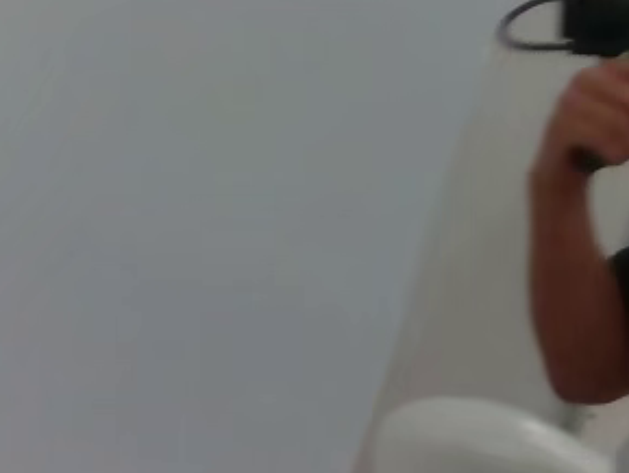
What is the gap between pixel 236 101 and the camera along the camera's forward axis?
710 millimetres

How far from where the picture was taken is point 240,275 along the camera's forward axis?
0.71 m

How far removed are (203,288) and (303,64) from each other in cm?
13.3

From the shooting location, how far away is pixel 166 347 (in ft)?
2.31

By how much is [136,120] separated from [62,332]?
11.9 centimetres

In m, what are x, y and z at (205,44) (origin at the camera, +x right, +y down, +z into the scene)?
(-0.059, -0.104, 0.709)

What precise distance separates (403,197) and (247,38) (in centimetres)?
12.1

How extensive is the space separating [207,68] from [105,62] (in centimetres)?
5.5

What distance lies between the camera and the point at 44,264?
69.9cm

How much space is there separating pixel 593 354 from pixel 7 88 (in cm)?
55.2

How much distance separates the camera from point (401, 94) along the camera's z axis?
72.0 centimetres

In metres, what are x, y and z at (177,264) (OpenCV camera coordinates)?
(-0.073, 0.015, 0.705)

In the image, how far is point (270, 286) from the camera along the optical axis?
710 millimetres

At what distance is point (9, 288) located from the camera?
0.70 metres

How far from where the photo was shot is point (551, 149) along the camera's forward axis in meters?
0.98

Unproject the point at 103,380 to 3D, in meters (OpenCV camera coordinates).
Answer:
(-0.111, 0.076, 0.701)

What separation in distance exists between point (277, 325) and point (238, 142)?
0.10 meters

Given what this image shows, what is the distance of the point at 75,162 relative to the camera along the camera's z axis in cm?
70.2
